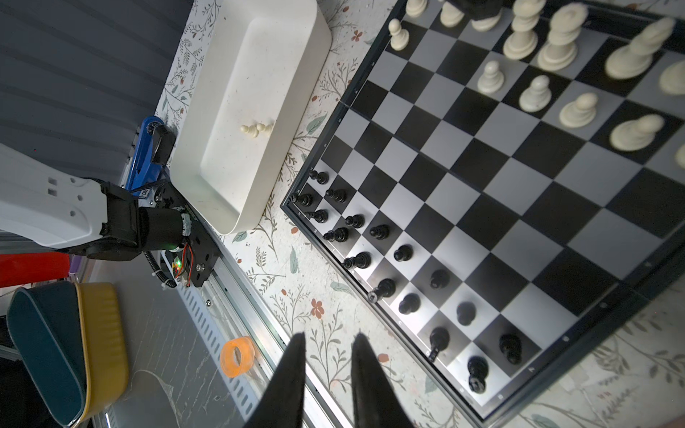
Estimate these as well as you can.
Find the distance between point (107, 56) and point (156, 162).
Options: 402 millimetres | 215 millimetres | 750 millimetres | 115 millimetres
=> 215 millimetres
i need the depth for point (156, 162)
Options: 434 millimetres | 294 millimetres
=> 434 millimetres
What's the camera's distance to point (276, 157)?
Options: 606 millimetres | 285 millimetres
=> 285 millimetres
Find the depth of point (401, 329).
Options: 205 millimetres | 558 millimetres | 338 millimetres | 124 millimetres
=> 205 millimetres
Let me know the depth of point (131, 265).
Options: 730 millimetres | 491 millimetres
=> 491 millimetres
